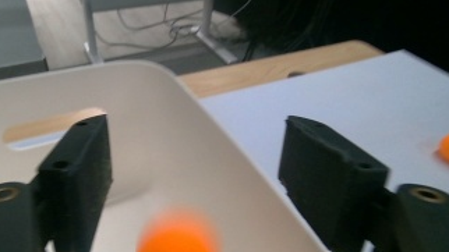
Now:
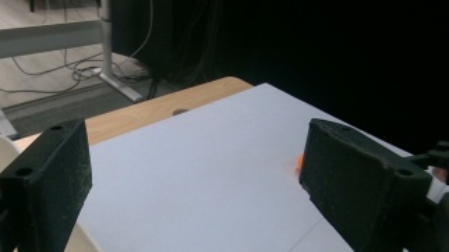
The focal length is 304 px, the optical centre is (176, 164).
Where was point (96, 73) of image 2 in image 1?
[193, 31]
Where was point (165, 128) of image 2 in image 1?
[282, 89]
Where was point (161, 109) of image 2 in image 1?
[275, 69]
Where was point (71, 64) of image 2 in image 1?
[170, 21]
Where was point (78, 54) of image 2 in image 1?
[178, 11]
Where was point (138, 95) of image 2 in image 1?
[233, 57]
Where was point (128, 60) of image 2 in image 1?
[228, 20]
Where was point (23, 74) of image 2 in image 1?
[124, 28]
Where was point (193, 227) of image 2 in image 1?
hidden
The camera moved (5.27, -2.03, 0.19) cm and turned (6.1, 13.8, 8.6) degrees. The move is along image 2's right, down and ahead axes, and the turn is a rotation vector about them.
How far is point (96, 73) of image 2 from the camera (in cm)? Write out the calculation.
Same point in image 1: (193, 31)
Lens distortion: small
With the camera's turn undone = (193, 31) rotated by (-6.1, -13.8, -8.6) degrees = (103, 70)
Shift in x = 103 - 96 = 7 px, too small to triangulate
Estimated depth ~ 221.4 cm
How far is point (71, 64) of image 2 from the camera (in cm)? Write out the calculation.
Same point in image 1: (170, 21)
Lens distortion: small
With the camera's turn undone = (170, 21) rotated by (-6.1, -13.8, -8.6) degrees = (78, 62)
Shift in x = 78 - 71 = 7 px, too small to triangulate
Estimated depth ~ 228.8 cm
